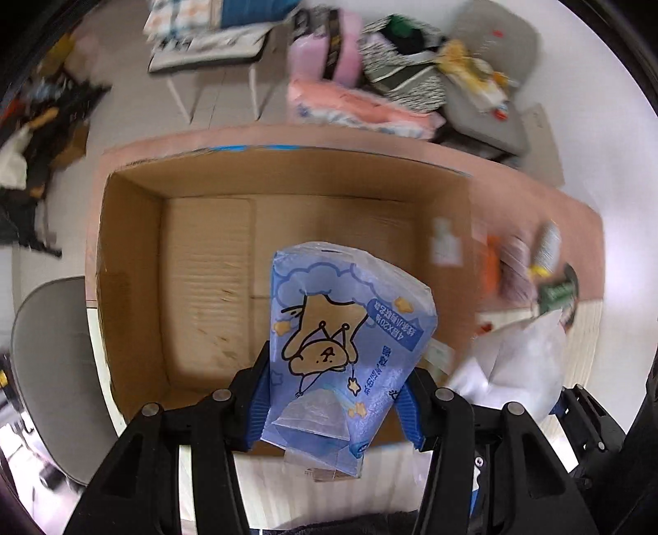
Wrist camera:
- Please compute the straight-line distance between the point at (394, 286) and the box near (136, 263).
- ~26.0 cm
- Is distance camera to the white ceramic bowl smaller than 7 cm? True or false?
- white ceramic bowl not found
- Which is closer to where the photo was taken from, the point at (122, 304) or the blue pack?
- the blue pack
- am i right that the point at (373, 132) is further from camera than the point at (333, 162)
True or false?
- true
